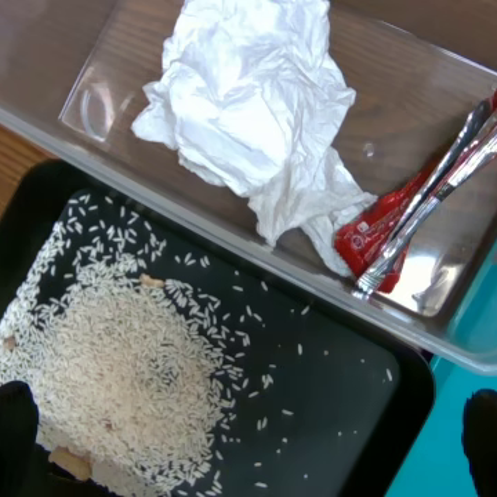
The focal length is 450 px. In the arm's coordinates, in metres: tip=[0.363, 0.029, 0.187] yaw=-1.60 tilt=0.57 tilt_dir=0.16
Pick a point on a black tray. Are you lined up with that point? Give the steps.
Black tray: pixel (347, 401)
Spot straight below the gripper: (286, 333)
Gap right in the picture ≈ 0.038 m
Gap up in the picture ≈ -0.041 m
Picture right, in the arm's axes = (cos(yaw), sin(yaw)) = (cos(-1.60), sin(-1.60)) = (-0.029, -1.000)
Picture up, in the arm's axes = (-sin(yaw), cos(yaw)) = (1.000, -0.029)
Move = gap right * picture right + gap up * picture up = 0.038 * (-0.029, -1.000) + (-0.041) * (1.000, -0.029) = (-0.042, -0.037) m
Target = tip + move = (0.363, 0.029) + (-0.042, -0.037) = (0.321, -0.008) m
Distance to move = sqrt((-0.042)^2 + (-0.037)^2) = 0.056 m
Lined up (within 0.02 m)? 0.056 >= 0.02, so no
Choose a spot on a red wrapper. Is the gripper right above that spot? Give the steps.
Red wrapper: pixel (416, 207)
Spot straight below the gripper: (286, 333)
Gap right in the picture ≈ 0.072 m
Gap up in the picture ≈ 0.072 m
Picture right, in the arm's axes = (cos(yaw), sin(yaw)) = (cos(-1.60), sin(-1.60)) = (-0.029, -1.000)
Picture up, in the arm's axes = (-sin(yaw), cos(yaw)) = (1.000, -0.029)
Move = gap right * picture right + gap up * picture up = 0.072 * (-0.029, -1.000) + 0.072 * (1.000, -0.029) = (0.070, -0.074) m
Target = tip + move = (0.363, 0.029) + (0.070, -0.074) = (0.433, -0.045) m
Distance to move = sqrt(0.070^2 + (-0.074)^2) = 0.102 m
Lined up (within 0.02 m)? 0.102 >= 0.02, so no
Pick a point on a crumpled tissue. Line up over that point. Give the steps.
Crumpled tissue: pixel (245, 112)
Spot straight below the gripper: (286, 333)
Gap right in the picture ≈ -0.024 m
Gap up in the picture ≈ 0.132 m
Picture right, in the arm's axes = (cos(yaw), sin(yaw)) = (cos(-1.60), sin(-1.60)) = (-0.029, -1.000)
Picture up, in the arm's axes = (-sin(yaw), cos(yaw)) = (1.000, -0.029)
Move = gap right * picture right + gap up * picture up = -0.024 * (-0.029, -1.000) + 0.132 * (1.000, -0.029) = (0.133, 0.020) m
Target = tip + move = (0.363, 0.029) + (0.133, 0.020) = (0.496, 0.049) m
Distance to move = sqrt(0.133^2 + 0.020^2) = 0.134 m
Lined up before the move (within 0.02 m)? 0.134 >= 0.02, so no
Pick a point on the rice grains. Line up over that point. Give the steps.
Rice grains: pixel (120, 373)
Spot straight below the gripper: (286, 333)
Gap right in the picture ≈ -0.109 m
Gap up in the picture ≈ -0.029 m
Picture right, in the arm's axes = (cos(yaw), sin(yaw)) = (cos(-1.60), sin(-1.60)) = (-0.029, -1.000)
Picture up, in the arm's axes = (-sin(yaw), cos(yaw)) = (1.000, -0.029)
Move = gap right * picture right + gap up * picture up = -0.109 * (-0.029, -1.000) + (-0.029) * (1.000, -0.029) = (-0.026, 0.110) m
Target = tip + move = (0.363, 0.029) + (-0.026, 0.110) = (0.337, 0.139) m
Distance to move = sqrt((-0.026)^2 + 0.110^2) = 0.113 m
Lined up before the move (within 0.02 m)? 0.113 >= 0.02, so no
